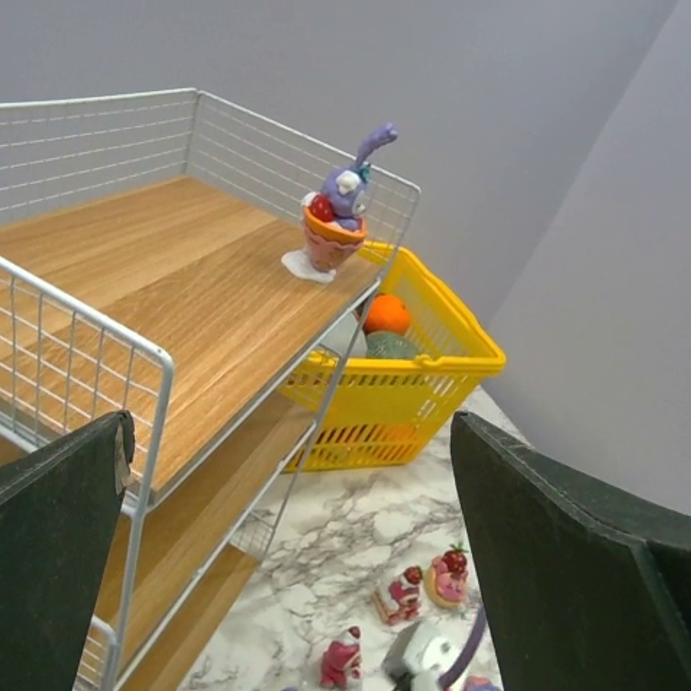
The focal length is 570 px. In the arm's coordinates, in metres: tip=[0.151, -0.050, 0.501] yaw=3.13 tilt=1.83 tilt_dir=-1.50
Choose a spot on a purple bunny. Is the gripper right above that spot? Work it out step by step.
Purple bunny: at (346, 184)
Spot straight below the gripper: (225, 589)
Offset right in the picture ≈ 0.029 m
Offset up in the picture ≈ 0.241 m
Picture right, in the arm's axes = (cos(yaw), sin(yaw)) = (cos(3.13), sin(3.13)) = (-1.000, 0.012)
Picture up, in the arm's axes = (-sin(yaw), cos(yaw)) = (-0.012, -1.000)
Move = offset right · picture right + offset up · picture up = 0.029 · (-1.000, 0.012) + 0.241 · (-0.012, -1.000) = (-0.032, -0.241) m
Goal = tip + move = (0.151, -0.050) + (-0.032, -0.241) = (0.119, -0.291) m
Length of the move = √((-0.032)² + (-0.241)²) = 0.243 m
Lined up (within 0.02 m)? 0.243 ≥ 0.02, so no
